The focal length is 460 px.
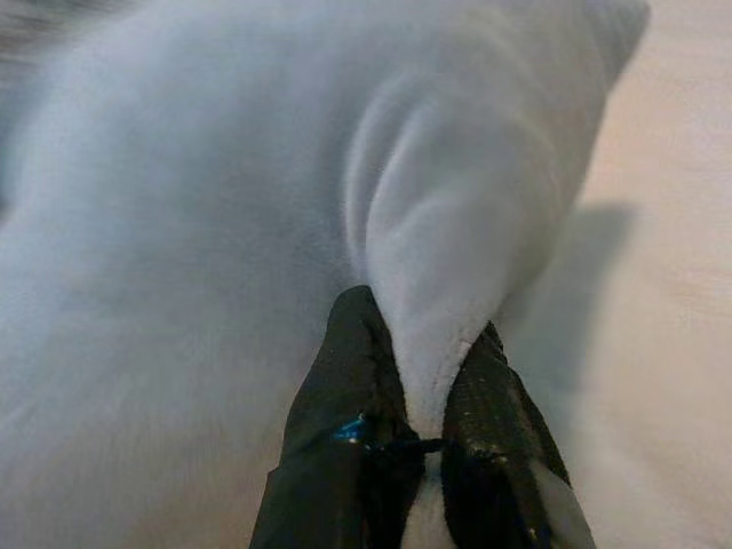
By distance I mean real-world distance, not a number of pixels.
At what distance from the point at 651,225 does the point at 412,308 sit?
325 mm

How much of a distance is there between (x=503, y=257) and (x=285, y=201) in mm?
51

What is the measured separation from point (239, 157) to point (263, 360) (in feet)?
0.15

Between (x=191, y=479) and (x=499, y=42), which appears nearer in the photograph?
(x=191, y=479)

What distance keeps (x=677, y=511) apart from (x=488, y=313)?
0.22 m

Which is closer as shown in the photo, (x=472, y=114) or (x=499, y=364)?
(x=499, y=364)

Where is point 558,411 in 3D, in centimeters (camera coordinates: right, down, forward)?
(11.1, 8.0, 26.5)

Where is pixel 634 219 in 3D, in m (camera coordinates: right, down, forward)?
(0.198, -0.038, 0.339)

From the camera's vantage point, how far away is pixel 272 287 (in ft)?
0.33

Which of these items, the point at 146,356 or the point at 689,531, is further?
the point at 689,531

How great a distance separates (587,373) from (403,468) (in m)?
0.25

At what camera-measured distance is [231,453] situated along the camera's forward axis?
8.3 centimetres

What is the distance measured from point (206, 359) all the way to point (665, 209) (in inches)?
13.89

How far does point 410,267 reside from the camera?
7.7 cm

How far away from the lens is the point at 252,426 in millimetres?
86

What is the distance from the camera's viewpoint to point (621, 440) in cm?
24.4

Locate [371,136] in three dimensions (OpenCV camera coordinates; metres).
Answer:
(0.001, -0.028, 0.098)

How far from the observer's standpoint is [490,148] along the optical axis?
0.09m

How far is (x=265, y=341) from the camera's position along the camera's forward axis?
0.10 m

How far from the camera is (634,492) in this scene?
23.0 cm

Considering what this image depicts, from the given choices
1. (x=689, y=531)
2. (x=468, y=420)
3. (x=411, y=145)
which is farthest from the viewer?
(x=689, y=531)

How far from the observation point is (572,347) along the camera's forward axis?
28.7 cm

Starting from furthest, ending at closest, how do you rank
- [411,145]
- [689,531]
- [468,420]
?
[689,531] → [411,145] → [468,420]
